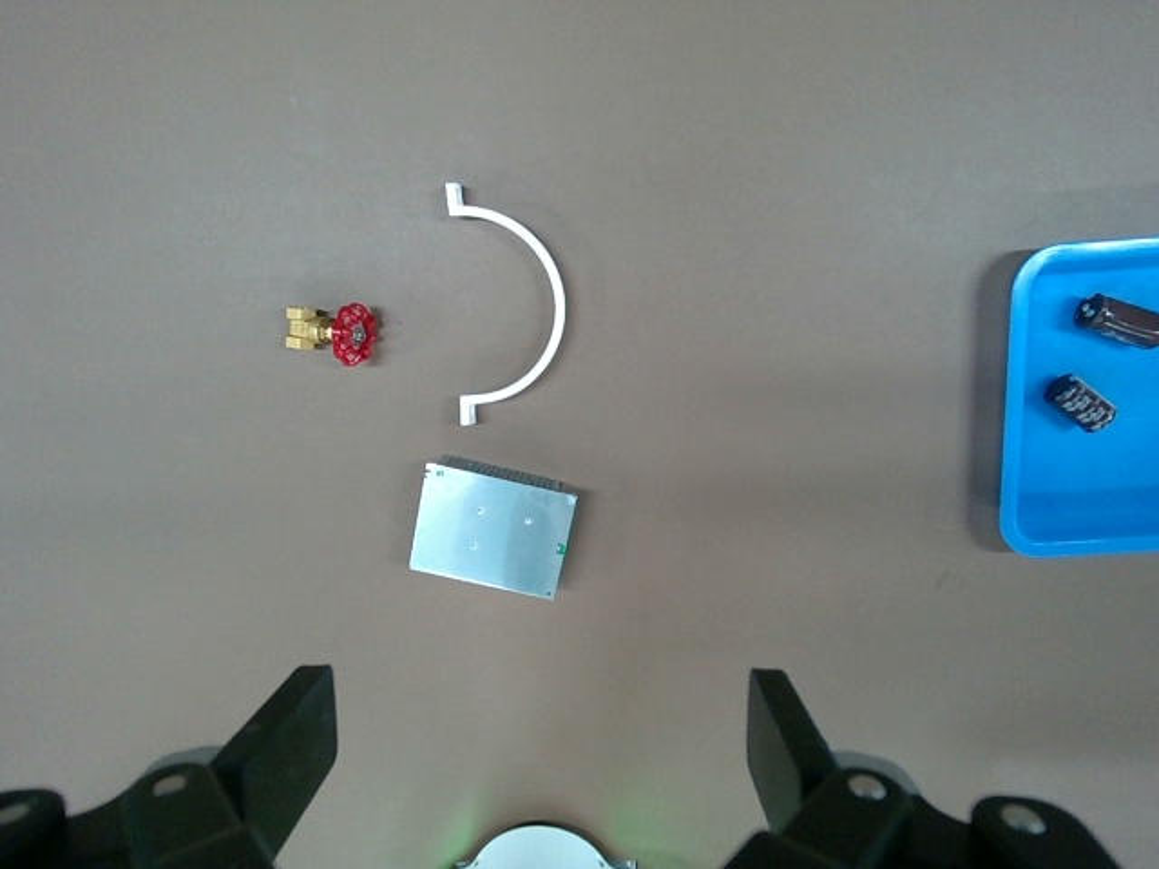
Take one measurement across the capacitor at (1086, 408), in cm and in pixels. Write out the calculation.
True span ~ 5.6 cm
Edge pixels: (1052, 382), (1109, 425)
Span in the image = sqrt((1109 - 1052)**2 + (425 - 382)**2) = 71 px
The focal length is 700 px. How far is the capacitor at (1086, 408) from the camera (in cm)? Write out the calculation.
Distance from the camera = focal length * true span / span in the image = 700 * 5.6 / 71 = 55.2 cm
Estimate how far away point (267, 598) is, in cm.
66.4
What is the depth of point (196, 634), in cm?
67.4
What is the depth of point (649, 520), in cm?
63.8
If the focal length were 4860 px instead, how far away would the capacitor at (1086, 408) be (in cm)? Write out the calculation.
Distance from the camera = focal length * true span / span in the image = 4860 * 5.6 / 71 = 383.3 cm
